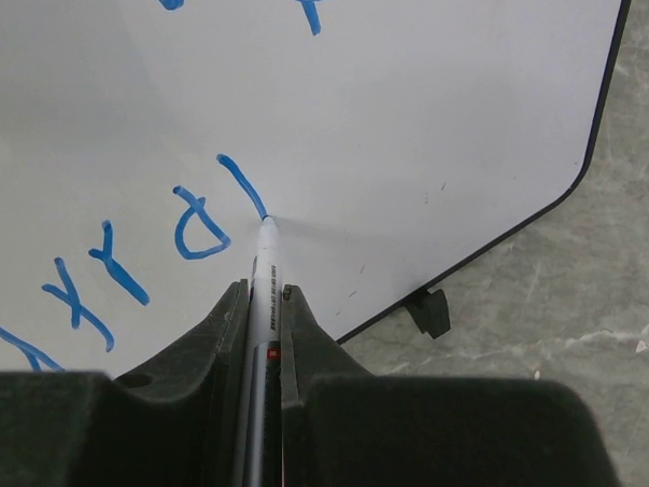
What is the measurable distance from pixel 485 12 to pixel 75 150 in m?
0.156

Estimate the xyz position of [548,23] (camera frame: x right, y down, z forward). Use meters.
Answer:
(0.094, -0.093, 0.202)

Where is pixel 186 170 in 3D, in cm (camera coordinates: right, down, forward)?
(-4.7, -2.5, 15.6)

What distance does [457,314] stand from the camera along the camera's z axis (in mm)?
309

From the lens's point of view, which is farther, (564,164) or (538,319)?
(538,319)

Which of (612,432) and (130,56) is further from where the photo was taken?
(612,432)

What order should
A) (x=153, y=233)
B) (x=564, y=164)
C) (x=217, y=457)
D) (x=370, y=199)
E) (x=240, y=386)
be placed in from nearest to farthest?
(x=217, y=457) → (x=240, y=386) → (x=153, y=233) → (x=370, y=199) → (x=564, y=164)

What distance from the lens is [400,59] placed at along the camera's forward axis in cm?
17.4

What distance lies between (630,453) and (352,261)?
0.748 ft

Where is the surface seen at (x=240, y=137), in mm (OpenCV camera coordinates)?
(-29, -37, 159)

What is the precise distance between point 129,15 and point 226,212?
0.077 metres

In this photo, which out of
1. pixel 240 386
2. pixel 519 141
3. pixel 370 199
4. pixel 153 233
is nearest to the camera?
pixel 240 386

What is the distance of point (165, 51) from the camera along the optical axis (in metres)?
0.129

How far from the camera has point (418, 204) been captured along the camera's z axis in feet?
0.766

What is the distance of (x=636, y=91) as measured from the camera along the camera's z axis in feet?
1.149

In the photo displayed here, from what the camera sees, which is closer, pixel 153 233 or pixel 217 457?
pixel 217 457

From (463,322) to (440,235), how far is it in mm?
78

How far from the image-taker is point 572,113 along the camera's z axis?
9.92 inches

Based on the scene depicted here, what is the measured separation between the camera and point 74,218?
145 millimetres

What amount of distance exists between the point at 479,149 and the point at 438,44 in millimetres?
68

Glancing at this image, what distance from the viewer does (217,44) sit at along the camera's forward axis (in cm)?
13.6

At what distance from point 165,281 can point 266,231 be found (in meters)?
0.046

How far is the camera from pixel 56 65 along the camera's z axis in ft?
0.384
